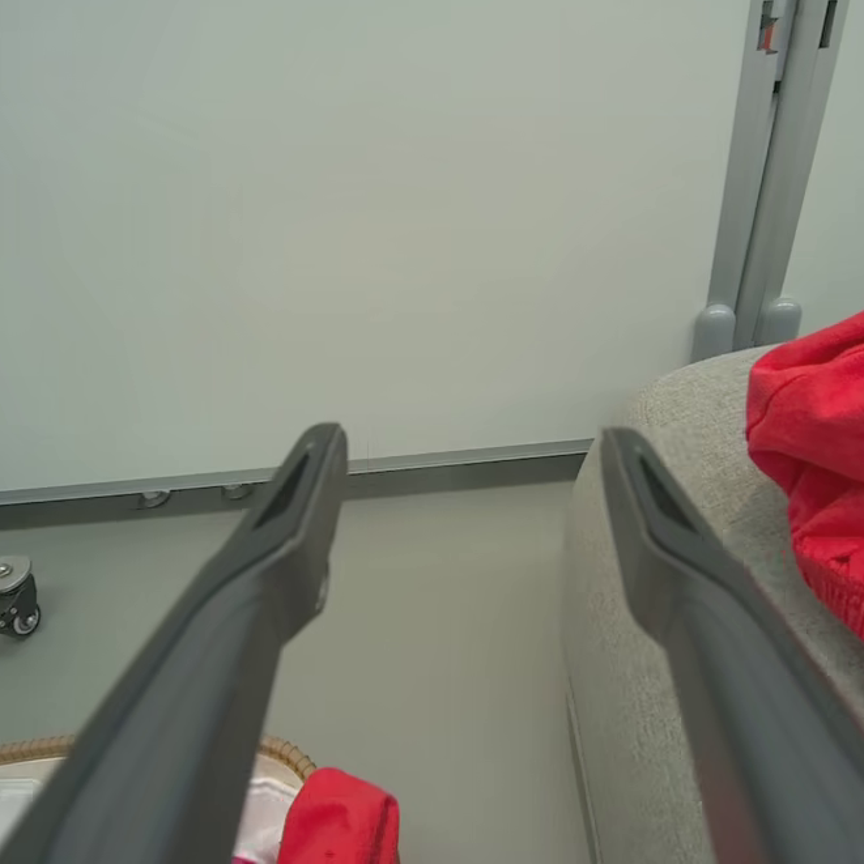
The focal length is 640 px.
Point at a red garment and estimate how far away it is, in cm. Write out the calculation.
Position in the image: (343, 813)
Opposite edges: (288, 816), (398, 816)
Span in pixels = 398 - 288 = 110 px
Physical span: about 6.2 cm
Depth = focal length * physical span / span in pixels = 640 * 6.2 / 110 = 36.1 cm
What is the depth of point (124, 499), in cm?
81.2
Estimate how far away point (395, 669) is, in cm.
58.4
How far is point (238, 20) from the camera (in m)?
0.475
